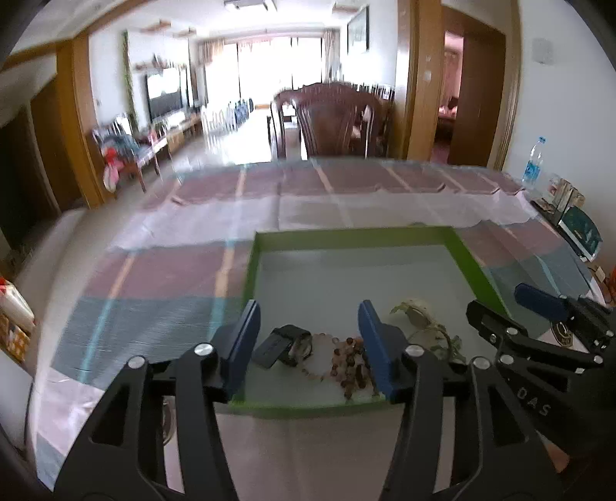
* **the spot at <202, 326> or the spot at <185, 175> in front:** The spot at <202, 326>
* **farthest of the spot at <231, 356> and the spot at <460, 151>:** The spot at <460, 151>
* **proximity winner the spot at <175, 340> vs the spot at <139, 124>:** The spot at <175, 340>
